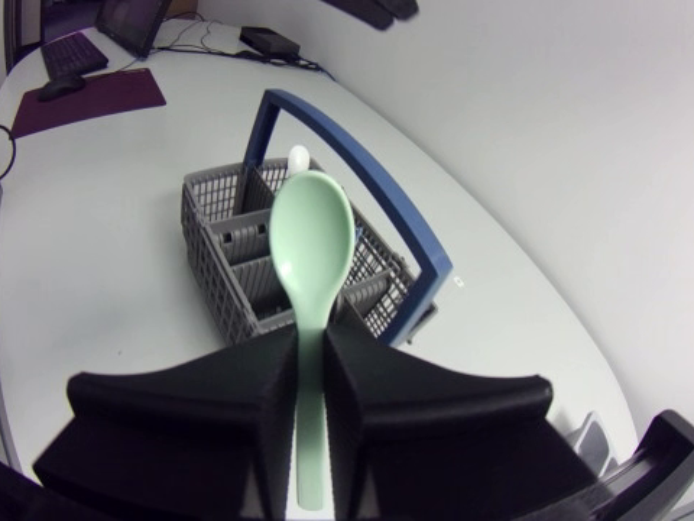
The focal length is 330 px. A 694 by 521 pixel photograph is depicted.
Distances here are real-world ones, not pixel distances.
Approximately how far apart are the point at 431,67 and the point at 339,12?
0.401m

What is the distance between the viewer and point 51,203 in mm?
310

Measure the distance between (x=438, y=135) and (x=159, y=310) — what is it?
71.8 centimetres

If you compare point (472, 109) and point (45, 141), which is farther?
point (472, 109)

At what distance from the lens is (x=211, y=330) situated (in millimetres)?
313

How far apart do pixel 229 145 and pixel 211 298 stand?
34.2 cm

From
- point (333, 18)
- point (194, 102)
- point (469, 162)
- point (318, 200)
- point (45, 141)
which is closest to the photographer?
point (318, 200)

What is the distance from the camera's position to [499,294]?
0.524m

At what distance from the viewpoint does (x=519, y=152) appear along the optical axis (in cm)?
61.5

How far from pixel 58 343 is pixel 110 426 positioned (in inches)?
12.36

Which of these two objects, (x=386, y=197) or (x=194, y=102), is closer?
(x=386, y=197)

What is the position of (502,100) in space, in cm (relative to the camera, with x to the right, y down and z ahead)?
(34.8, -34.0, 59.9)

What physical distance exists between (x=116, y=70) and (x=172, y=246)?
637mm

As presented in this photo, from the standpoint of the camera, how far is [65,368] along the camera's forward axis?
217 mm

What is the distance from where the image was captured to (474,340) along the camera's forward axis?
1.432 feet

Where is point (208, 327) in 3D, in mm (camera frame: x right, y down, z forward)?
(-141, 71, 314)

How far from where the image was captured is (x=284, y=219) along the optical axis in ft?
0.334

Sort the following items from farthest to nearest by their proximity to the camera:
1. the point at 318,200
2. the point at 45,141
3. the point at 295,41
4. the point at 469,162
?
the point at 295,41 → the point at 469,162 → the point at 45,141 → the point at 318,200

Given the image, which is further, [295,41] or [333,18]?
[295,41]

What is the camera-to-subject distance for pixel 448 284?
1.616 ft

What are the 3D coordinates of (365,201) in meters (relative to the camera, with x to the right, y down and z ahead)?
(0.031, -0.098, 0.548)

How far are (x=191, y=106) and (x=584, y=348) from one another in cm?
95.0

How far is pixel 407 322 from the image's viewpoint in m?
0.198
